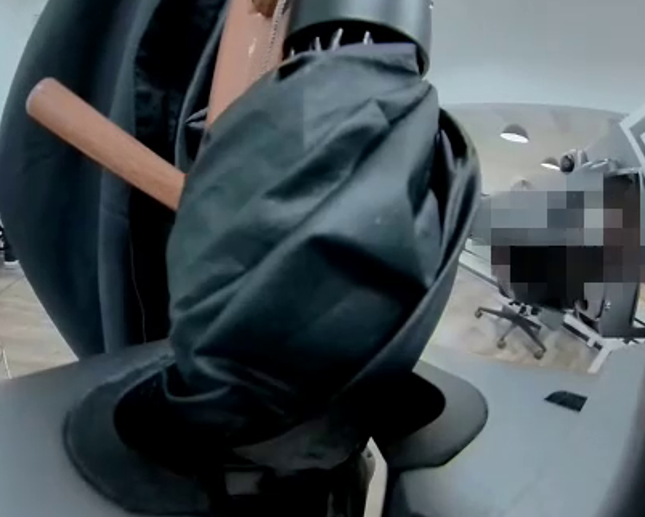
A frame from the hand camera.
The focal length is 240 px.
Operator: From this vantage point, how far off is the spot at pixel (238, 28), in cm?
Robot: 7.7 centimetres.
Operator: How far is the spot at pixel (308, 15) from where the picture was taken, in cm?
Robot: 6.0 centimetres.
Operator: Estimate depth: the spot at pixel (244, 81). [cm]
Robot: 8.7 centimetres.
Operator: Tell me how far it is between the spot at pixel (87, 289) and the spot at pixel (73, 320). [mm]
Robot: 47 millimetres.
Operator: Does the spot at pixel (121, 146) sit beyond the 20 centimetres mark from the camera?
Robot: No.
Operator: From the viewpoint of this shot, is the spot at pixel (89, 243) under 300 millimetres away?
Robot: Yes.
